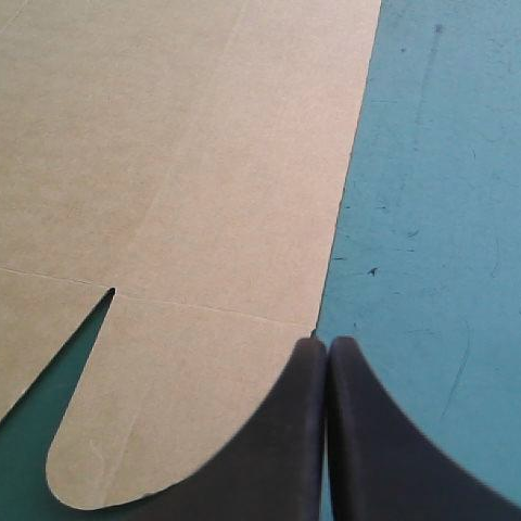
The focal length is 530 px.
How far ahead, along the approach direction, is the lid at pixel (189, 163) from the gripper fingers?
20.3 cm.

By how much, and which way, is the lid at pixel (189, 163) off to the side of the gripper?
7.7 cm to the left.

